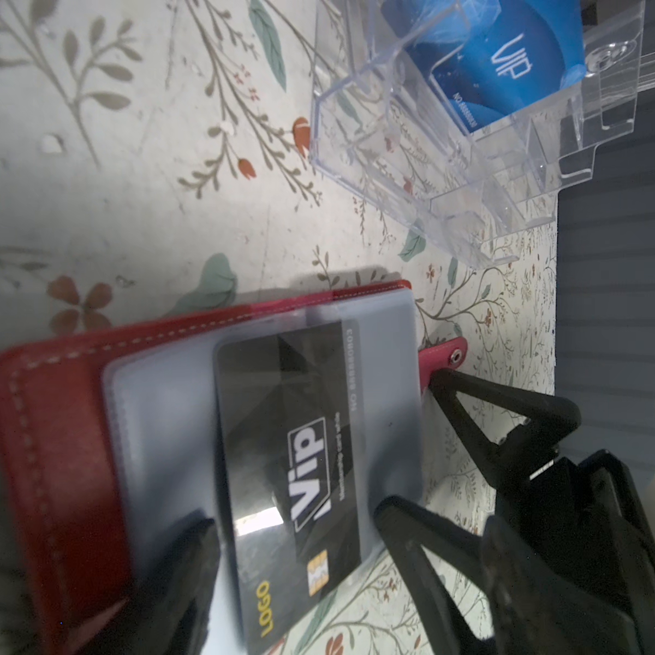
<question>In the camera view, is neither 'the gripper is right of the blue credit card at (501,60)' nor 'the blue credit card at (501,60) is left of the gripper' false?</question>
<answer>No.</answer>
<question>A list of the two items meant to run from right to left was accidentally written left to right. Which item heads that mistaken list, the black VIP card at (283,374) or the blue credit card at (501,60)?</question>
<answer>The black VIP card.</answer>
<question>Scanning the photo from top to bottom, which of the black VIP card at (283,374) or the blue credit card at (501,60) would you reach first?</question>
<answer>The blue credit card.</answer>
